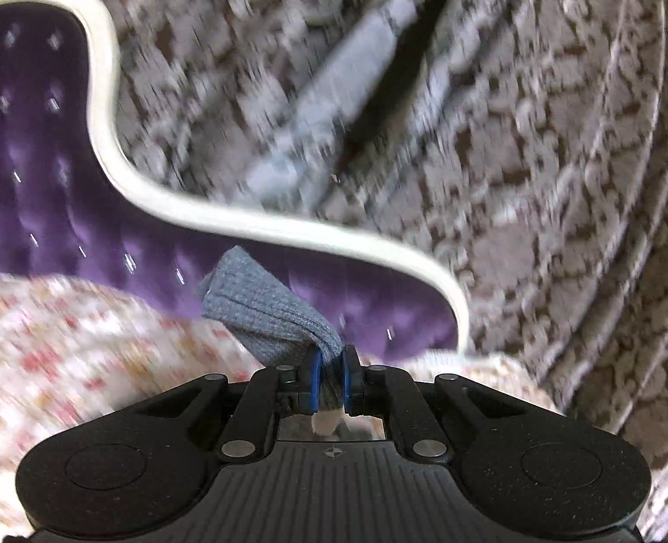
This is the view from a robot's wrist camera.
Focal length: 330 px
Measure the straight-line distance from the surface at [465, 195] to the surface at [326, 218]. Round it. I get 26 centimeters.
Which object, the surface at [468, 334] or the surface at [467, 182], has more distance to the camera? The surface at [468, 334] lies farther out.
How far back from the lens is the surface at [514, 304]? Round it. 64 centimeters from the camera.
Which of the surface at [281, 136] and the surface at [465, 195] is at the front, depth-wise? It looks like the surface at [281, 136] is nearer.
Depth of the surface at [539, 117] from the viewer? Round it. Depth: 47 centimeters.
